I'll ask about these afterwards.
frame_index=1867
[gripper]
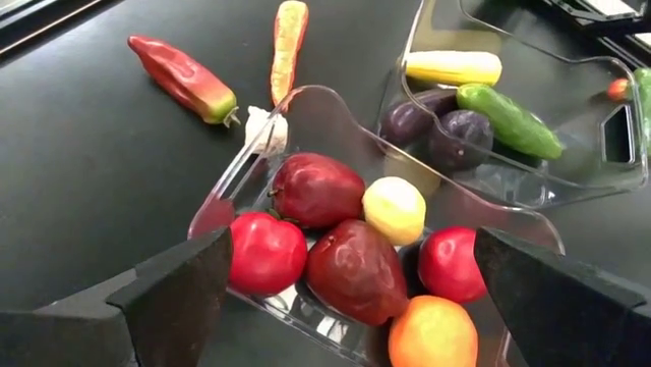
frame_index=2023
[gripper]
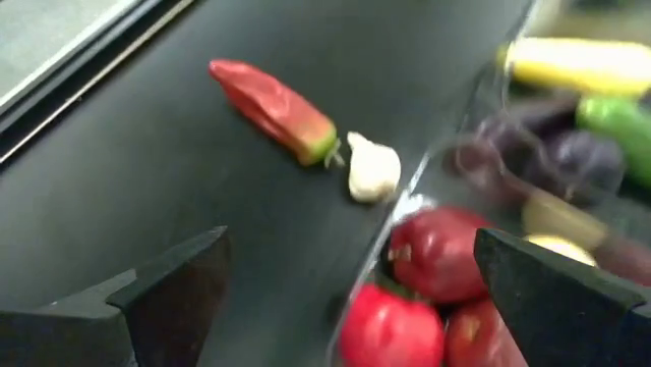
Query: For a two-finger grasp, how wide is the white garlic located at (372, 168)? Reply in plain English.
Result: I'd say 41 mm.
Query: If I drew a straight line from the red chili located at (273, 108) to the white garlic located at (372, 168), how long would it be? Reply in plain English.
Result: Around 95 mm, point to point.
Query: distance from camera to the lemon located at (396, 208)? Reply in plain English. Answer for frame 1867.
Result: Estimated at 276 mm.
